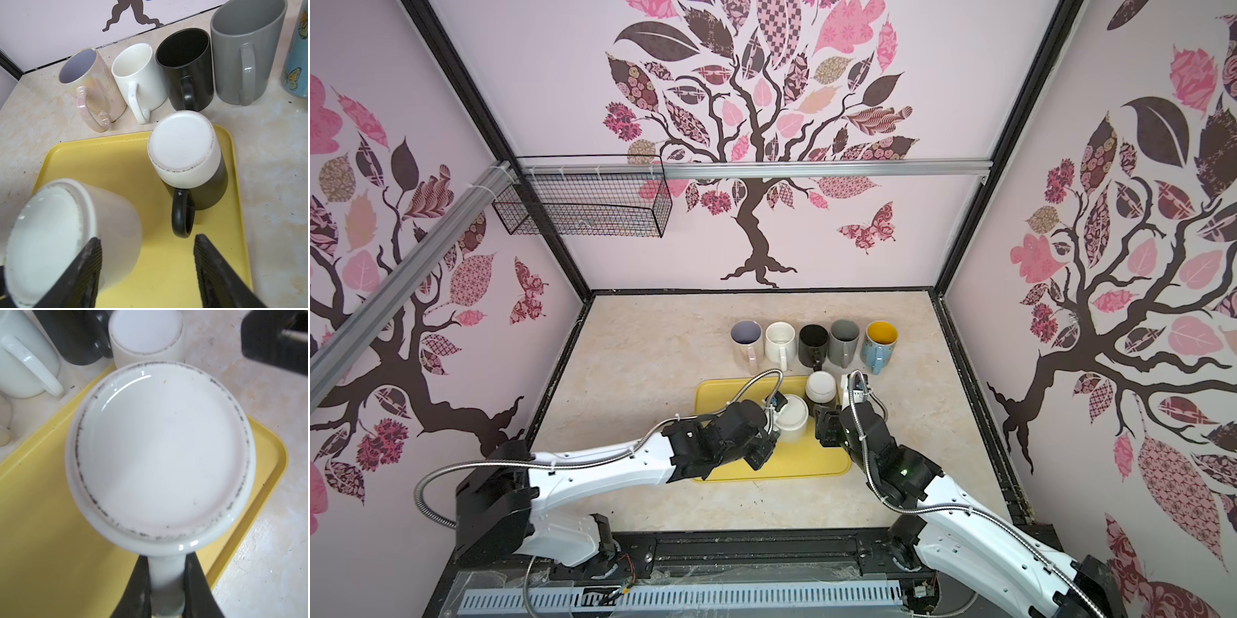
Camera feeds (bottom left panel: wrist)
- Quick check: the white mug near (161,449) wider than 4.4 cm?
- yes
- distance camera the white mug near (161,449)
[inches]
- approx. 2.8 in
